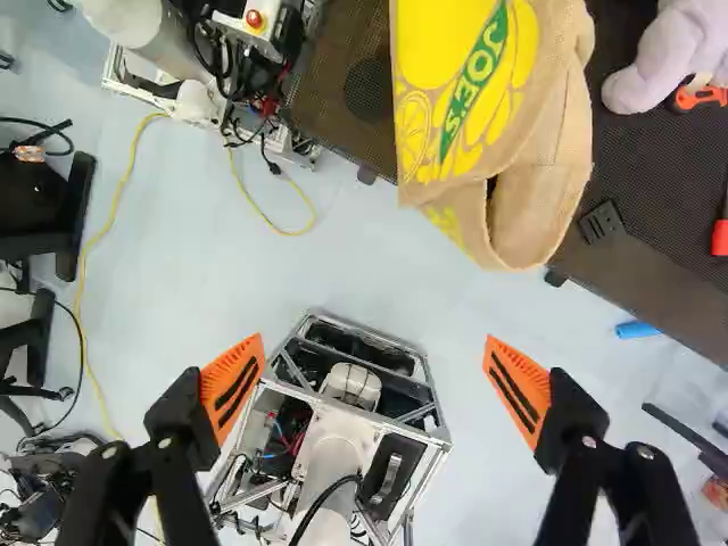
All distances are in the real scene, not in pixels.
pixel [678, 109] / pixel [618, 369] distance: 1.228 m
pixel [221, 208] or pixel [648, 245] farther away: Pixel [221, 208]
distance pixel [221, 208] to pixel [239, 399]: 1.207 m
closer: pixel [678, 109] or pixel [239, 399]: Pixel [239, 399]
camera range to pixel [618, 369]: 1.230 m
distance camera to pixel [123, 394]: 1.381 m
pixel [162, 309] z-depth: 1.264 m
